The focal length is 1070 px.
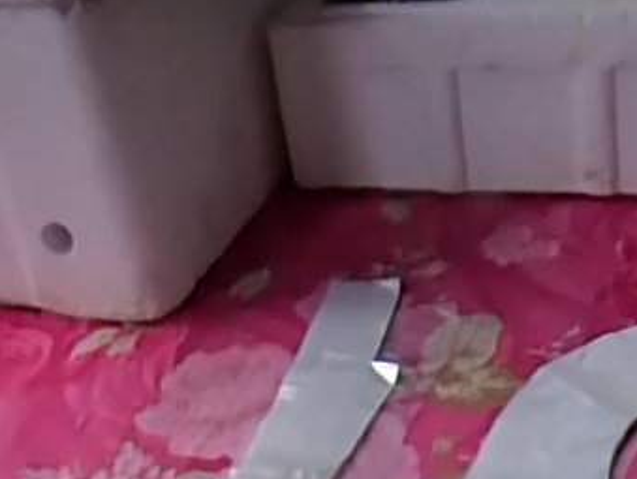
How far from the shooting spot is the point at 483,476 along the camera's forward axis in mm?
550

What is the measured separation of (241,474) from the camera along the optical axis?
1.907ft

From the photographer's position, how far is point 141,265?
0.74 metres

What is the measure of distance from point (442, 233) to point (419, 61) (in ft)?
0.43

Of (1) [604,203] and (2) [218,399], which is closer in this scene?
(2) [218,399]

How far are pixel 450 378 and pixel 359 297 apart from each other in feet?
0.31

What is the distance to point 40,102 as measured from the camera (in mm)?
698

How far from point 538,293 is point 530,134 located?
0.18 meters

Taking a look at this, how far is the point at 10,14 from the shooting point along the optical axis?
0.65 metres

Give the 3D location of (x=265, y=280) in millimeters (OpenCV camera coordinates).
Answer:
(-37, 29, 776)

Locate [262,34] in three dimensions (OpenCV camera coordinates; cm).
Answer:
(-4.2, -15.6, 81.9)

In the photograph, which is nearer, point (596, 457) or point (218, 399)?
point (596, 457)

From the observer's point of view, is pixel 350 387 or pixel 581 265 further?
pixel 581 265

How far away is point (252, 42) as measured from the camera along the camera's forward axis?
32.19 inches

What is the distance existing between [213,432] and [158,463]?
38 millimetres

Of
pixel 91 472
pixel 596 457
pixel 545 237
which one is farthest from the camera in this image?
pixel 545 237

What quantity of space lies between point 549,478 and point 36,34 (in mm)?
396

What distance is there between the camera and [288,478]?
0.58 m

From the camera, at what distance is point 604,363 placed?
62.4 centimetres

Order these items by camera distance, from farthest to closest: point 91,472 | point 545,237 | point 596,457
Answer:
point 545,237 → point 91,472 → point 596,457

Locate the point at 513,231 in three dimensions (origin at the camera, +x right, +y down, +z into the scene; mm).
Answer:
(145, -5, 783)

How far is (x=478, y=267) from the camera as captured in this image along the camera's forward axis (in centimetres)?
74.4

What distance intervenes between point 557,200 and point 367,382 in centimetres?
25.9
